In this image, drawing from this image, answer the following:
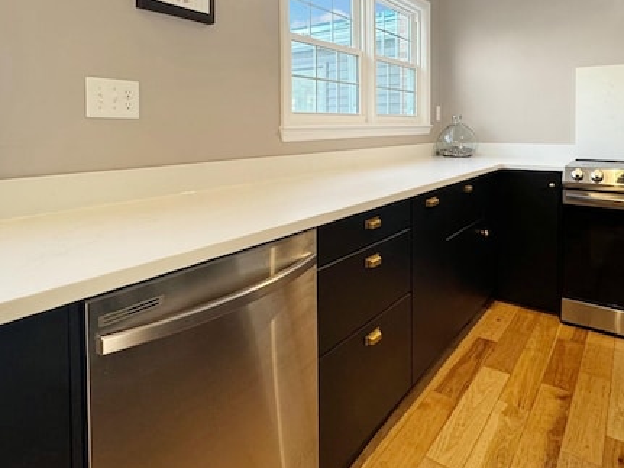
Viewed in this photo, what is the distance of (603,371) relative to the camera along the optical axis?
230cm

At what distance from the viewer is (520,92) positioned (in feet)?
11.2

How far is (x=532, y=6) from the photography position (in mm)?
3291

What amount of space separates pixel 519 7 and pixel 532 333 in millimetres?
2265

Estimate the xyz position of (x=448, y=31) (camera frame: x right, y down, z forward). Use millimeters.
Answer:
(1060, -1581, 3676)

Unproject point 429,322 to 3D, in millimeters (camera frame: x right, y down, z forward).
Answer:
(512, 381, 2132)

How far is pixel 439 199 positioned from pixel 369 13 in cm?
134

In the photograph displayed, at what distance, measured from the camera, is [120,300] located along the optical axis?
857 mm

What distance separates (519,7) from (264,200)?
2825mm

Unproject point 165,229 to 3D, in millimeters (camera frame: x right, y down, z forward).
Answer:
(-348, -12, 1153)

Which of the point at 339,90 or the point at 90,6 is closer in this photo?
the point at 90,6

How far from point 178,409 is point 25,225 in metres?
0.63

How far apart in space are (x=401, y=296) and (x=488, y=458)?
0.61 m

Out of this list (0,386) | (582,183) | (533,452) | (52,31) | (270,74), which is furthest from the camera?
(582,183)

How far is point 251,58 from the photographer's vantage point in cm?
199

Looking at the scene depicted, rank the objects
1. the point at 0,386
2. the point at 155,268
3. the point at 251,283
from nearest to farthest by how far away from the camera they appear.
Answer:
the point at 0,386 → the point at 155,268 → the point at 251,283

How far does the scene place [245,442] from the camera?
115cm

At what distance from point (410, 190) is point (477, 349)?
1120 millimetres

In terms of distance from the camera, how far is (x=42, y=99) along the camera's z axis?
133 centimetres

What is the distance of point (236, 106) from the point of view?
194cm

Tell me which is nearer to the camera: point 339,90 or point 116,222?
point 116,222

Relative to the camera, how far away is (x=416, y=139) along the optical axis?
11.3 ft

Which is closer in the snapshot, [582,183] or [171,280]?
[171,280]
